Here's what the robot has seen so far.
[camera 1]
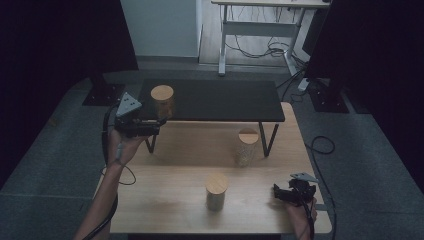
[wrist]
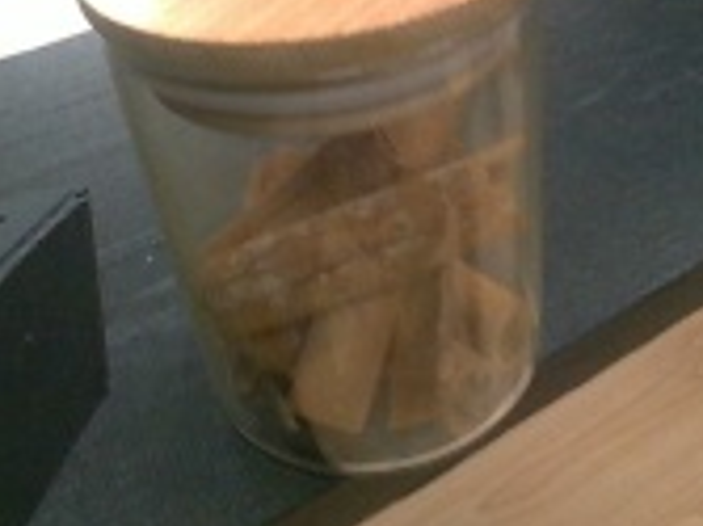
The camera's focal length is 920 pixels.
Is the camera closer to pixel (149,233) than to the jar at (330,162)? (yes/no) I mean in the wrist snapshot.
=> no
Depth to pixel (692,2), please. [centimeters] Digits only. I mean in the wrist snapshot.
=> 26.6
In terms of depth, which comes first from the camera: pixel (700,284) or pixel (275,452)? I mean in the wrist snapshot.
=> pixel (275,452)
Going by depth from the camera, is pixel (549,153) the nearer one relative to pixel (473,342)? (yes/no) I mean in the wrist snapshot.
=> no
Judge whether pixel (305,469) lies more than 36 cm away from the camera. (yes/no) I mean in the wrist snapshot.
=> no
